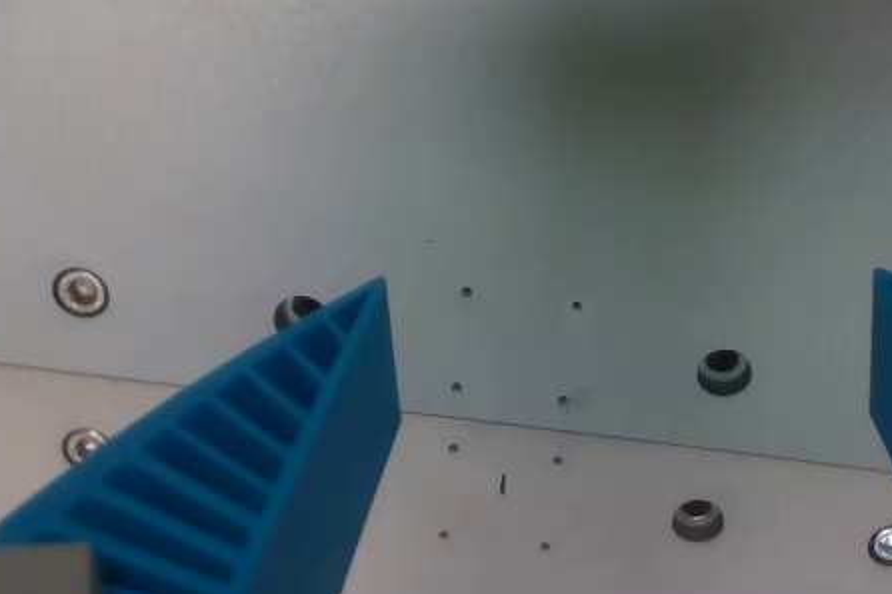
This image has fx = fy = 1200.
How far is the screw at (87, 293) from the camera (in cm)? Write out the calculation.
Real size ≈ 1.8 cm
Endpoints: (53, 293), (109, 293)
Size in pixels = 109 - 53 = 56 px
Depth = focal length × real size / size in pixels = 1200 × 1.8 / 56 = 38.6 cm
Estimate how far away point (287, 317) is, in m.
0.404
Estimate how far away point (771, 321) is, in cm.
40.2
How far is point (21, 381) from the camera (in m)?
0.415
